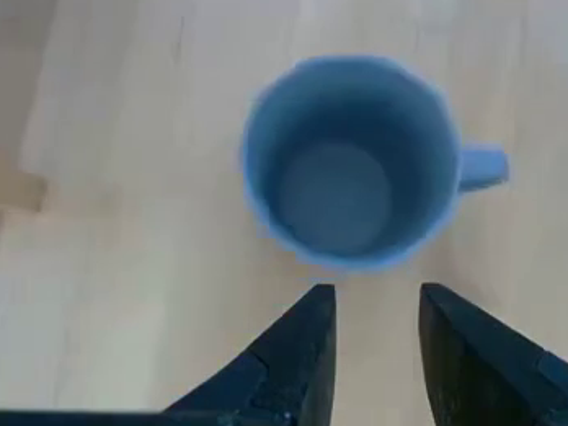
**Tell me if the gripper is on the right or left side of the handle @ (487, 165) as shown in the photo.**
left

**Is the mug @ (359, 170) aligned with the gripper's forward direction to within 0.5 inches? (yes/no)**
no

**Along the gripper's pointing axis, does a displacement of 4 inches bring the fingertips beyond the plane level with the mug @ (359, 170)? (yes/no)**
no

